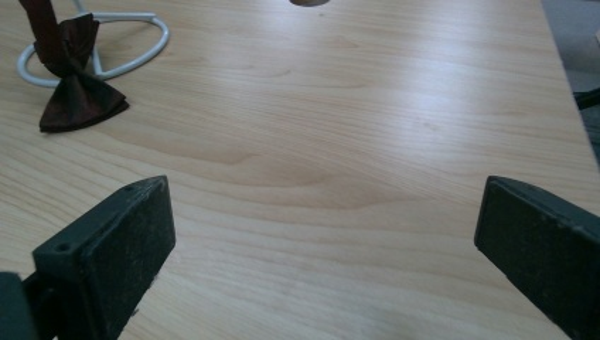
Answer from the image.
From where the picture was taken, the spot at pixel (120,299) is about 7 cm away.
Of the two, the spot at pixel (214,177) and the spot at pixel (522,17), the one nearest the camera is the spot at pixel (214,177).
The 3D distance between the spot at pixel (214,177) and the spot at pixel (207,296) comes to 7 cm.
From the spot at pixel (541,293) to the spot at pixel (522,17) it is 34 cm.
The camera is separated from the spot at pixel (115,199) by 7 cm.
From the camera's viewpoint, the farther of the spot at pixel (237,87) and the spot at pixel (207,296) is the spot at pixel (237,87).
